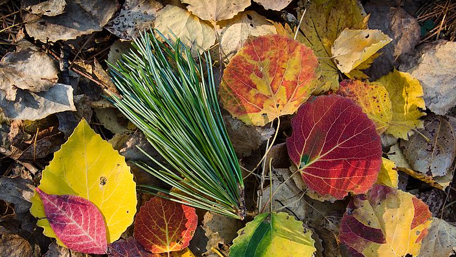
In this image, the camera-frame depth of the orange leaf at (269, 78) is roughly 31.5 cm.
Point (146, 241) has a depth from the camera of 31.6 cm.
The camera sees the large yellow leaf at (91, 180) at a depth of 30.7 cm.
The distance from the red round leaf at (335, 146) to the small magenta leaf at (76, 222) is 15.1 cm.
